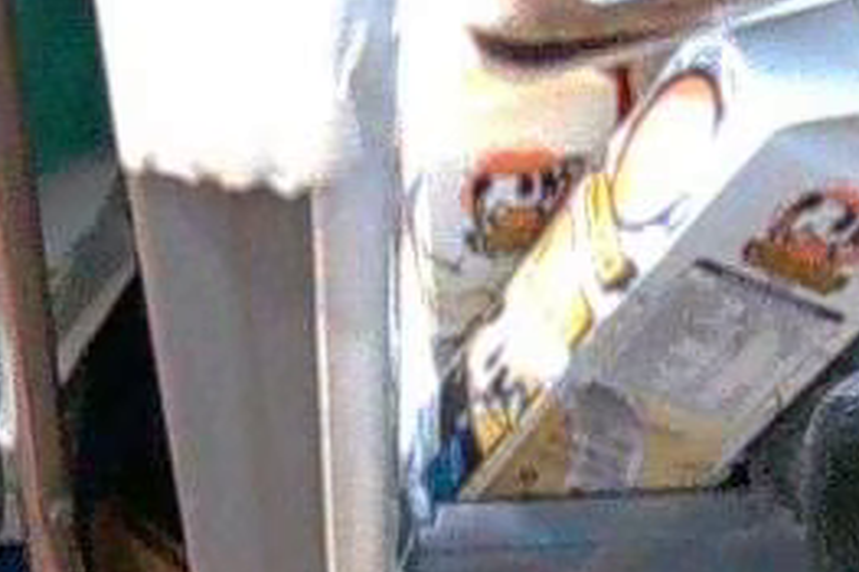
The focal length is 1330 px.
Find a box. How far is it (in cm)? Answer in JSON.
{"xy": [778, 184], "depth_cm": 34.0}
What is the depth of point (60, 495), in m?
0.482
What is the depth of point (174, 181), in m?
0.161
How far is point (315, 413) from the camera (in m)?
0.192
